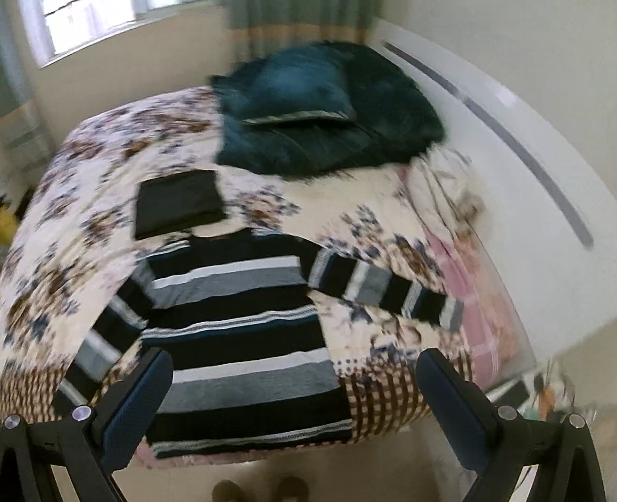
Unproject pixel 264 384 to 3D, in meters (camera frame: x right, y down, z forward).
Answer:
(-0.092, 0.281, 0.561)

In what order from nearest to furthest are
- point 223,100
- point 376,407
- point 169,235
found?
point 376,407, point 169,235, point 223,100

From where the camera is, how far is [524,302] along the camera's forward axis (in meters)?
0.706

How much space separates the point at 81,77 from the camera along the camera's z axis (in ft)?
3.903

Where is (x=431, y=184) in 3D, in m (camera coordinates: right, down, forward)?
(0.397, -0.218, 0.865)

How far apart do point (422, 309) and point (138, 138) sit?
1.272m

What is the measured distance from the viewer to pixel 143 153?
3.266ft

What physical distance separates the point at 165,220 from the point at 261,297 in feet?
1.234

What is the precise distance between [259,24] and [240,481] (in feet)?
7.114

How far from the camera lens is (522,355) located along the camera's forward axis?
636 millimetres

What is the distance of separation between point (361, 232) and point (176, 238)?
0.534m

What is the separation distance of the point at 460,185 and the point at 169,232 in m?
0.924

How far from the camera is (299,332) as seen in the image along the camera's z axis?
0.640m

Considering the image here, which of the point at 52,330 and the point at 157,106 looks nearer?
the point at 52,330

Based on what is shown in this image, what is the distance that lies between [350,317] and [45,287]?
931 mm

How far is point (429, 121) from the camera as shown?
92.7cm

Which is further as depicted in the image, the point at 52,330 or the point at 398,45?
the point at 398,45

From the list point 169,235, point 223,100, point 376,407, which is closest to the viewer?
point 376,407

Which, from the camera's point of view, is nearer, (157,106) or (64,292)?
(64,292)

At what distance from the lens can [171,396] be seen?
51.8 cm

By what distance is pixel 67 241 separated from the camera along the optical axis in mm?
735

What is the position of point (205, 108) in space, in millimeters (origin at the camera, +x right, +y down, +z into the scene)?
(-470, -672, 1177)

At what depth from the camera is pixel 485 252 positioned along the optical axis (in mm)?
838
